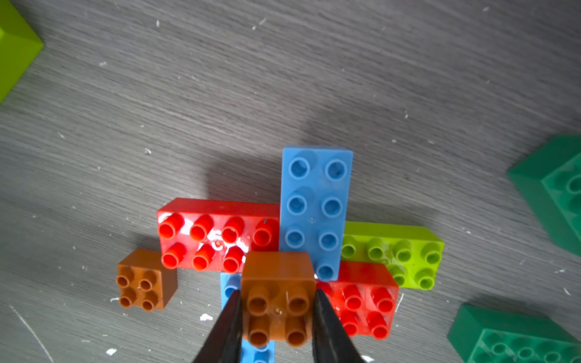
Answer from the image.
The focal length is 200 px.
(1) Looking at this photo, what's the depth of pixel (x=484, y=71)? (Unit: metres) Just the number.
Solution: 0.109
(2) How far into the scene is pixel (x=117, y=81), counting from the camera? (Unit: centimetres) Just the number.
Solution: 12.7
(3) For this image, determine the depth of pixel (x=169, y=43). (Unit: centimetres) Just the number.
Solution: 11.9
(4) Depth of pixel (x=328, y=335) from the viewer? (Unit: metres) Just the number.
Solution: 0.066
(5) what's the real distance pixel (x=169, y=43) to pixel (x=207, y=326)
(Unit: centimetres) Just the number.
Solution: 19.7
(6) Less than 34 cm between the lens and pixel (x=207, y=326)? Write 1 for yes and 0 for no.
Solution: 1
